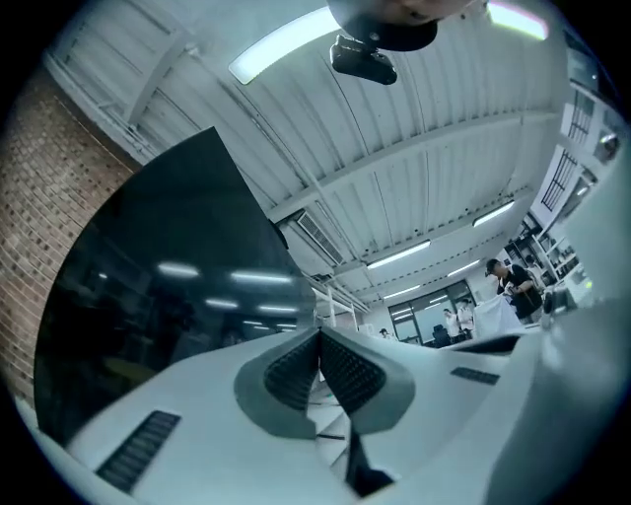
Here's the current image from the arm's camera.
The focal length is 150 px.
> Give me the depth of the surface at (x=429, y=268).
around 3.83 metres
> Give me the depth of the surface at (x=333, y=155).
around 1.38 metres
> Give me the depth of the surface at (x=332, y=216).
around 2.08 metres
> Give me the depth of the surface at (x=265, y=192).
around 1.66 metres
